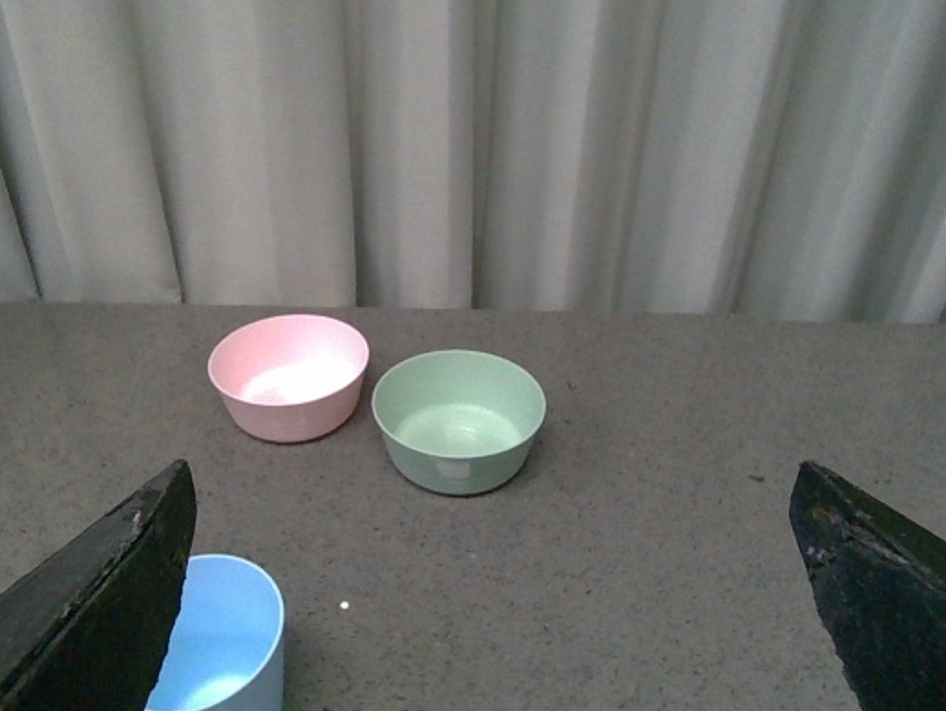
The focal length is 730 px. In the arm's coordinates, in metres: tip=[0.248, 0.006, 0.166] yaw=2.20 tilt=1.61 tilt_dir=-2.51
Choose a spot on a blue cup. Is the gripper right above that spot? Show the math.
Blue cup: pixel (221, 700)
Going straight down, the gripper lands: below the image
Gap right in the image ≈ -0.092 m
Gap up in the image ≈ 0.104 m
Image right, in the arm's axes = (cos(yaw), sin(yaw)) = (cos(2.20), sin(2.20)) = (-0.589, 0.808)
Image up, in the arm's axes = (-sin(yaw), cos(yaw)) = (-0.808, -0.589)
Move = gap right · image right + gap up · image up = -0.092 · (-0.589, 0.808) + 0.104 · (-0.808, -0.589) = (-0.030, -0.136) m
Goal = tip + move = (0.248, 0.006) + (-0.030, -0.136) = (0.218, -0.130) m
Distance to move = √((-0.030)² + (-0.136)²) = 0.139 m
Lined up (within 0.02 m)? 0.139 ≥ 0.02, so no
